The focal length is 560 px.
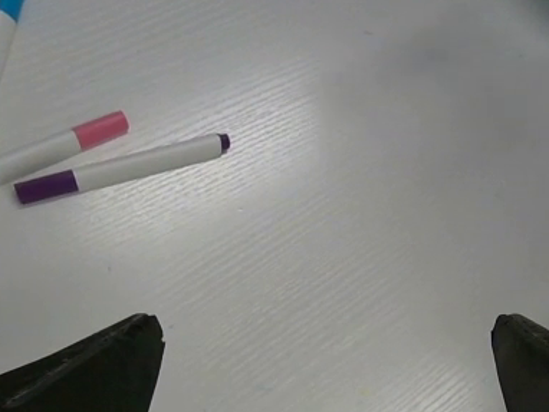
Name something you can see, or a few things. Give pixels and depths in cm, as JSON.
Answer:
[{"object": "purple marker", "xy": [121, 167], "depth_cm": 33.7}, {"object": "pink marker", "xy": [13, 162], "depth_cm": 32.1}]

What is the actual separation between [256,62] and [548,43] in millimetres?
262

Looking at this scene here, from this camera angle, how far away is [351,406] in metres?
0.333

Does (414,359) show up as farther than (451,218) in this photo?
No

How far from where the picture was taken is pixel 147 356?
0.472ft

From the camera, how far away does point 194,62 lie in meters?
0.374

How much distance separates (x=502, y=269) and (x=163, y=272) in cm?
23.6

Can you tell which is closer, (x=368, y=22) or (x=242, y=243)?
(x=242, y=243)

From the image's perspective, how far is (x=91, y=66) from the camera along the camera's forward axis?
1.165ft

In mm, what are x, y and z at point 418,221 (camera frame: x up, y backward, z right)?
(-11, -383, 100)

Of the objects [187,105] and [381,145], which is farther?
[381,145]

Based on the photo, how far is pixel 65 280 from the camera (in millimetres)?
314

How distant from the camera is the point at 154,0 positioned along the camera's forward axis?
1.247ft

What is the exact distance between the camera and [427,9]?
0.442m

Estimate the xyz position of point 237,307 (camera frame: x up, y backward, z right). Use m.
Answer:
(-0.060, -0.334, -0.021)

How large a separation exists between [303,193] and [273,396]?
0.129 meters

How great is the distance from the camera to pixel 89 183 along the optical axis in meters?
0.331

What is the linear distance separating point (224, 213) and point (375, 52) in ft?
0.556
